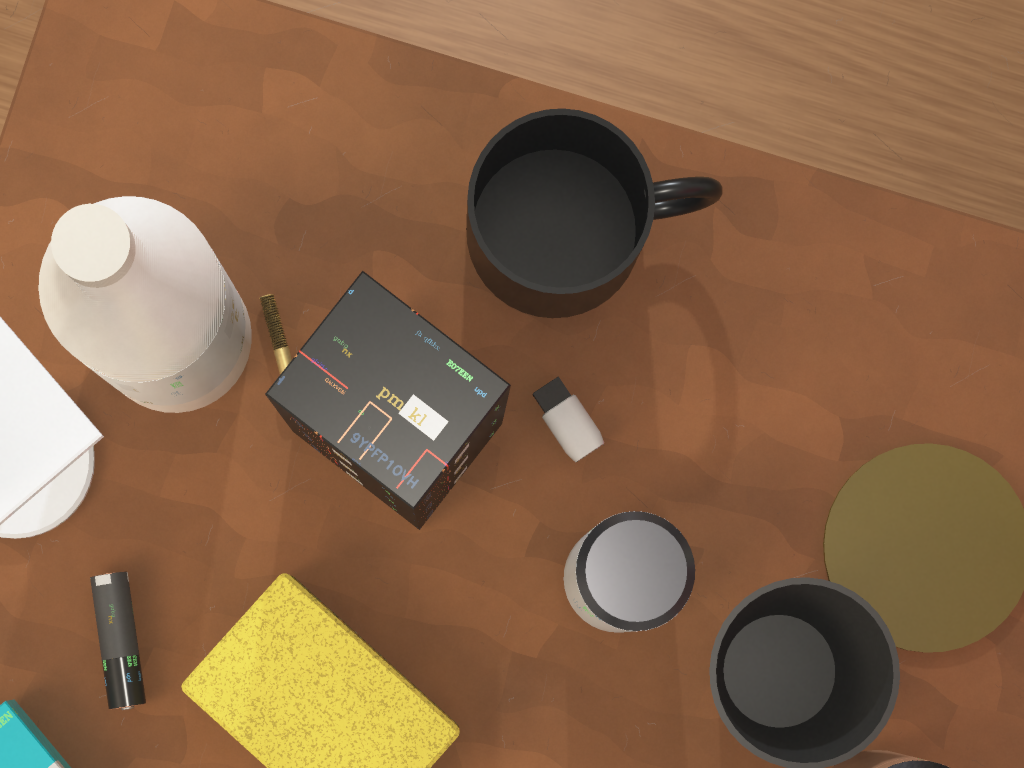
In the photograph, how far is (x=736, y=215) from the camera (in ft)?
4.238

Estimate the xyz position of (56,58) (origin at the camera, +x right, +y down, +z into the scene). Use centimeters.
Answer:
(-22.8, -16.3, 129.2)

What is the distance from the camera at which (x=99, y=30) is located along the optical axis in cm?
129.4

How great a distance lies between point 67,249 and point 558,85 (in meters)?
1.137

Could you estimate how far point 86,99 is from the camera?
1.290 metres

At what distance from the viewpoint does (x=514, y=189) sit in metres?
1.286

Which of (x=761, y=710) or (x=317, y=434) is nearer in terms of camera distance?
(x=317, y=434)

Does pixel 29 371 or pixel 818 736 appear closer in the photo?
pixel 29 371

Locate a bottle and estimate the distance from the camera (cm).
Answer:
(144, 303), 104.8 cm

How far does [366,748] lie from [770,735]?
0.193m

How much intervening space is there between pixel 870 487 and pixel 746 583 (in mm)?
78

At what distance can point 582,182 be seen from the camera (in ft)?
4.224

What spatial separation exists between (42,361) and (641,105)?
0.898m

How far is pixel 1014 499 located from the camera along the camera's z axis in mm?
1277

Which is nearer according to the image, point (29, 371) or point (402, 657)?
point (29, 371)

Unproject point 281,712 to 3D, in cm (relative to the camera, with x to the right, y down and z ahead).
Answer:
(-10.9, 15.6, 122.1)

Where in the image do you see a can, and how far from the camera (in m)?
[630,573], 1.139 m

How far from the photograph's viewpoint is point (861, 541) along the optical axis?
1.273m

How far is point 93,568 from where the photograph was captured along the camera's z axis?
4.156 ft
